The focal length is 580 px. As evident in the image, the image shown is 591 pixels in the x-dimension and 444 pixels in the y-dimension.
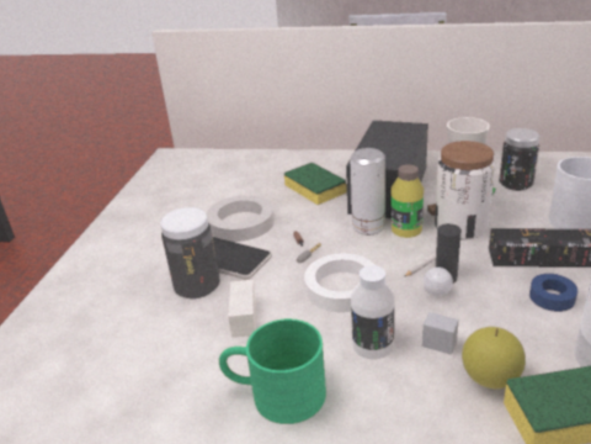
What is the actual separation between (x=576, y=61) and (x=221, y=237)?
0.80 metres

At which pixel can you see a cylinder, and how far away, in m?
(448, 248), 0.783 m

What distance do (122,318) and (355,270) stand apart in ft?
1.09

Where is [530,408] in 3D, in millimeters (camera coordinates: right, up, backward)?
(237, -188, -576)

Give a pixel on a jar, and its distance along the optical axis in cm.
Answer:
(190, 253), 78.8 cm

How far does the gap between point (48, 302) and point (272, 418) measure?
408mm

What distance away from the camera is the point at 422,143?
103.3cm

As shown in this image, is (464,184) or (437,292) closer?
(437,292)

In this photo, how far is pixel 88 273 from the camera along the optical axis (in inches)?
35.88

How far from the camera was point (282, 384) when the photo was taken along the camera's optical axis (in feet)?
1.97

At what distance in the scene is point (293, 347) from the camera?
0.68m

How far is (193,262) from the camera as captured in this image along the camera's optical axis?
2.613 feet

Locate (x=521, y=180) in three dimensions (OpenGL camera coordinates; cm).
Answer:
(40.0, 7.3, -100.8)

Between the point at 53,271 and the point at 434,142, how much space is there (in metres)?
0.83

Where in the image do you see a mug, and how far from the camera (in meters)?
[282,387], 0.604 meters

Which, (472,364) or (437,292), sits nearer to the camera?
(472,364)

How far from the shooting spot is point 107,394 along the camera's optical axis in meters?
0.69

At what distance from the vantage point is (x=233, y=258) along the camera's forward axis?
0.90m

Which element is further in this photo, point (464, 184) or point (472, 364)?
point (464, 184)

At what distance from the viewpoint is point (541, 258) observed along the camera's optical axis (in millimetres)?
823
